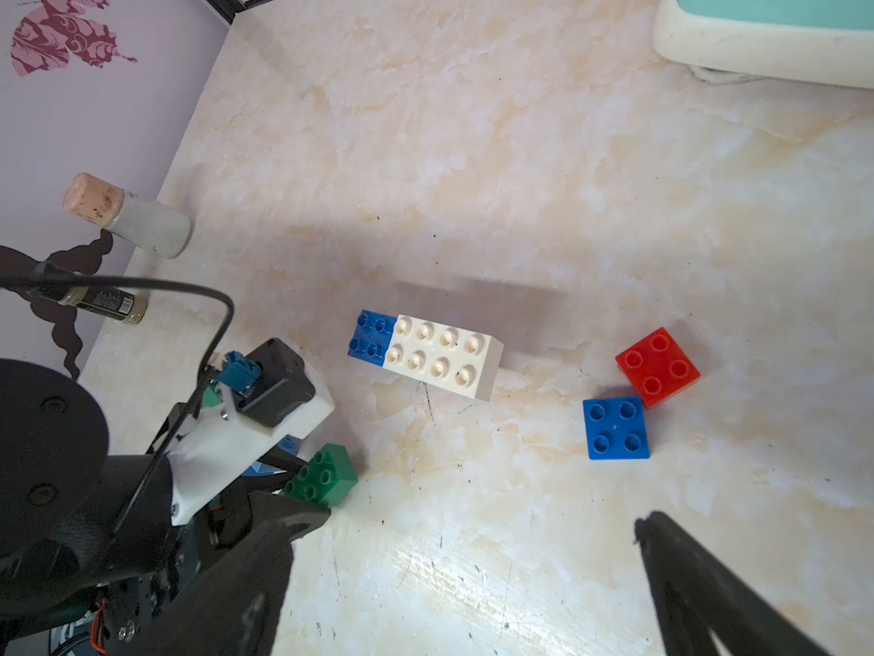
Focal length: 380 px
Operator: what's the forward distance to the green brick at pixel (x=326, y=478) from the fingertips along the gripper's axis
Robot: 14.4 centimetres
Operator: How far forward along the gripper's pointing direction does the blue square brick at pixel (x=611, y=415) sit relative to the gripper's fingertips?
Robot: 11.5 centimetres
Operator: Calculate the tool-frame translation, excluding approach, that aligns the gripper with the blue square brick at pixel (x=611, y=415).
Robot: Right by 8.3 centimetres, then down by 5.4 centimetres
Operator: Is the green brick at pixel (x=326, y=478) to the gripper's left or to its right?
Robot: Left
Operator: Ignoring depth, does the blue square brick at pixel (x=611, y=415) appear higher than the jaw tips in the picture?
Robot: Yes
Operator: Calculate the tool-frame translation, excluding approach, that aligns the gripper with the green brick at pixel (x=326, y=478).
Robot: Left by 10.7 centimetres, then down by 13.6 centimetres
